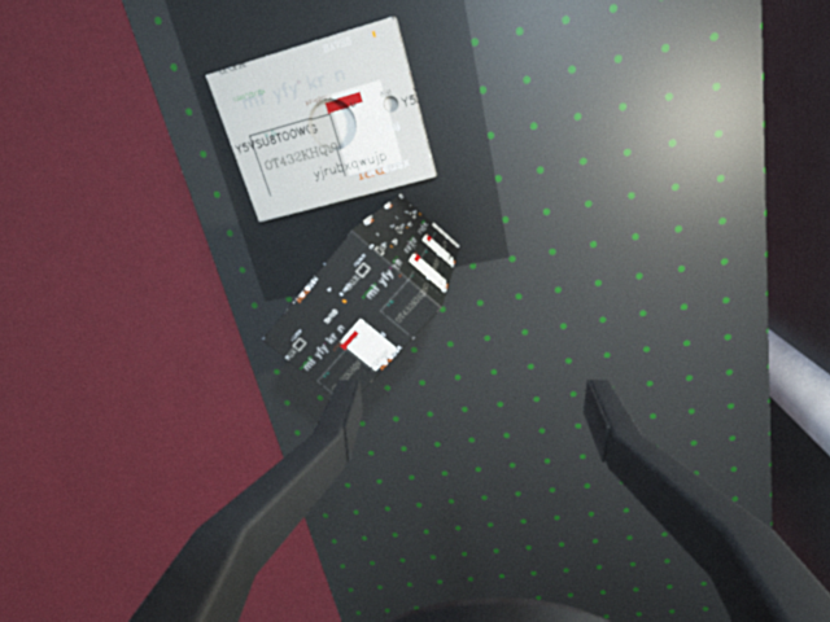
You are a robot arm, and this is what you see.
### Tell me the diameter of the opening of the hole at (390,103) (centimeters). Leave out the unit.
1.5

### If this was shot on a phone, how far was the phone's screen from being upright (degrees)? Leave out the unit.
69

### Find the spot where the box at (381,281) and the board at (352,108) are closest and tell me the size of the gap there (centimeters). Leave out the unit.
0.9

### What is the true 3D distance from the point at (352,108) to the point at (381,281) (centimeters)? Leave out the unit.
22.9

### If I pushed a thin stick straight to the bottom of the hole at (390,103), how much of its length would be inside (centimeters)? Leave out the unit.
0.9

